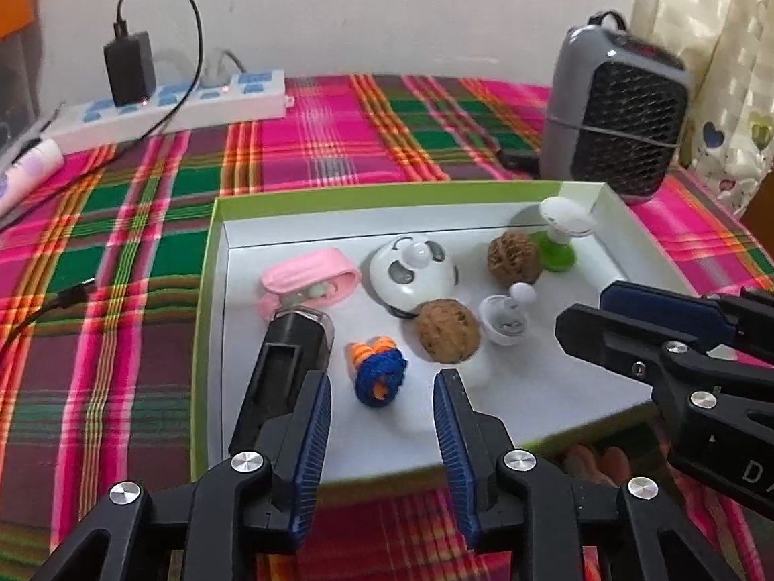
the blue-and-orange knot toy at (x=379, y=364) grasp width = 20 millimetres
the blue-and-orange knot toy at (x=379, y=364) distance to camera = 156 millimetres
range to the power strip at (x=252, y=94) = 329 millimetres
